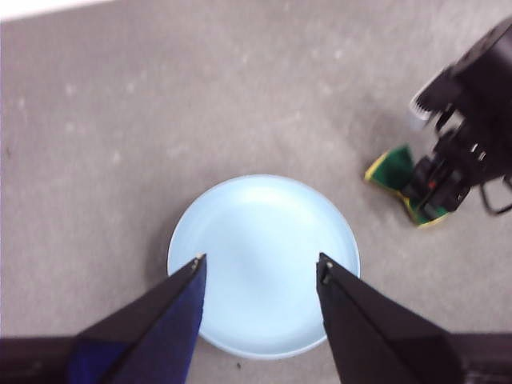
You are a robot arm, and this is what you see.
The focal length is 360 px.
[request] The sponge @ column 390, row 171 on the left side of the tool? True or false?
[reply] False.
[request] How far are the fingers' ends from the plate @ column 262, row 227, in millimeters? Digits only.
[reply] 291
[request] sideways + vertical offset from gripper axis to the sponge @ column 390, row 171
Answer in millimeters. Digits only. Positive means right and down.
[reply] 157, 61
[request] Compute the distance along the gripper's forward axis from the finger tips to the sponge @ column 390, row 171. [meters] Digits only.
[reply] 0.314
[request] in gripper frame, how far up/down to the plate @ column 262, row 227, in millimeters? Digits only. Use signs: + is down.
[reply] 115
